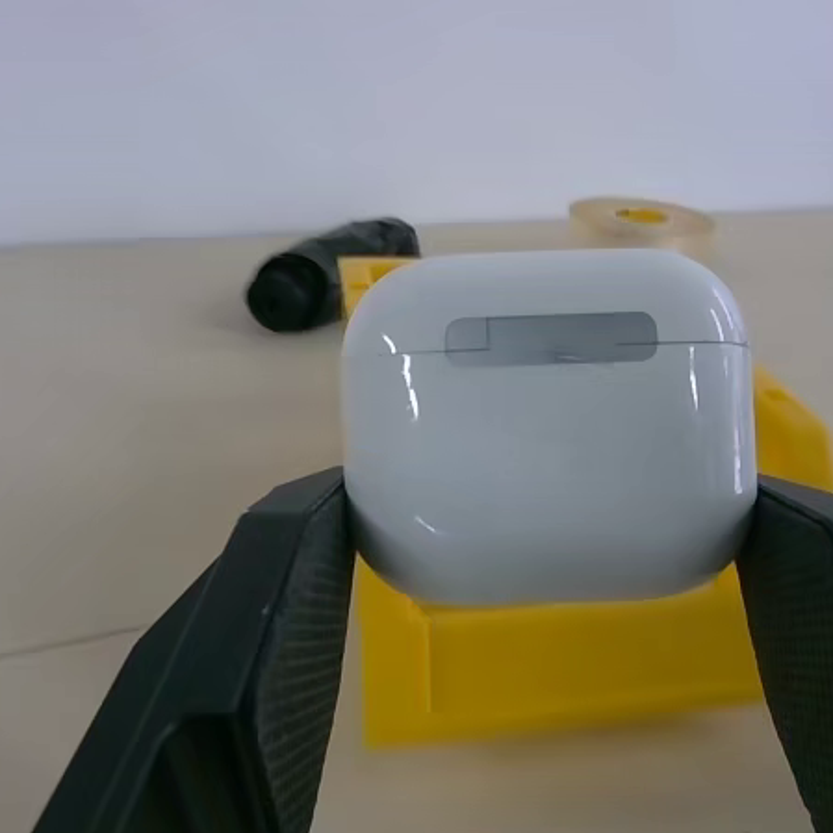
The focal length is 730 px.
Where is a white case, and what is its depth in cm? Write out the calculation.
Pixel: (551, 418)
Endpoints: (345, 436), (751, 417)
Size in pixels = √((751 − 345)² + (436 − 417)²) = 406 px
Real size ≈ 5.0 cm
Distance = focal length × real size / size in pixels = 730 × 5.0 / 406 = 9.0 cm
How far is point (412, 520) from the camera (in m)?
0.09
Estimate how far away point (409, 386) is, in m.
0.09
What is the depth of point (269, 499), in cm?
8.7
